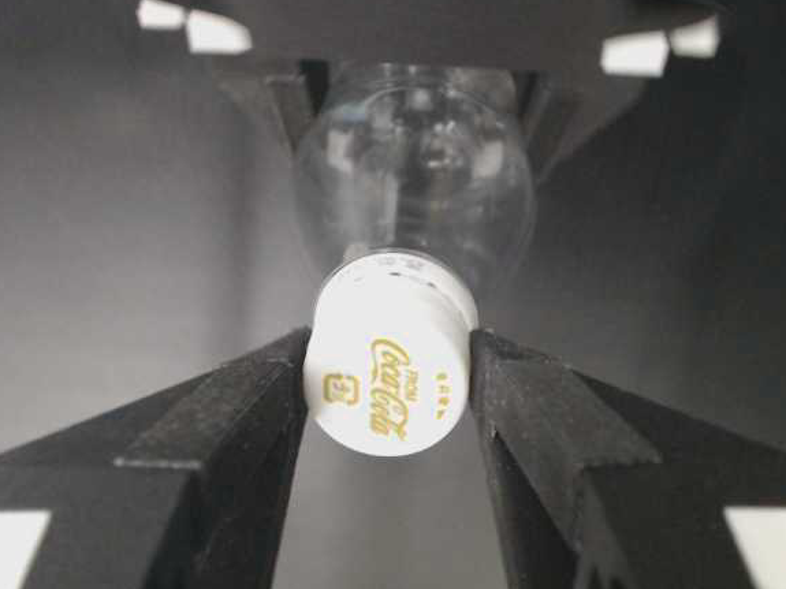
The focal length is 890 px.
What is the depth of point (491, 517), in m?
0.432
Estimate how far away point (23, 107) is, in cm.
35.6
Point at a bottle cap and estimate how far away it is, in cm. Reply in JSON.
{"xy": [394, 313], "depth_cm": 17.2}
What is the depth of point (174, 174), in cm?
36.4
